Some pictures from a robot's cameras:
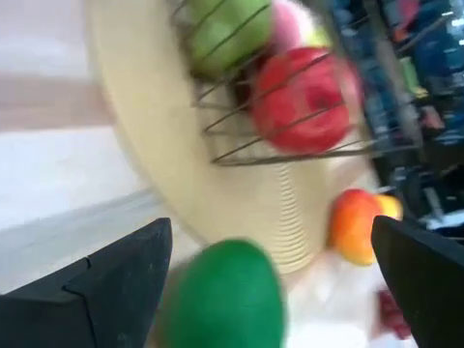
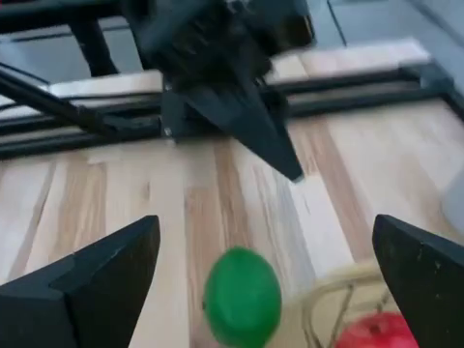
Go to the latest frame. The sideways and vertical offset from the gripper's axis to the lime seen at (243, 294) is 0.5 centimetres to the left and 12.4 centimetres down.
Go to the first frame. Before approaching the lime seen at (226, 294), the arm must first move 1.9 centimetres to the left and 5.3 centimetres down.
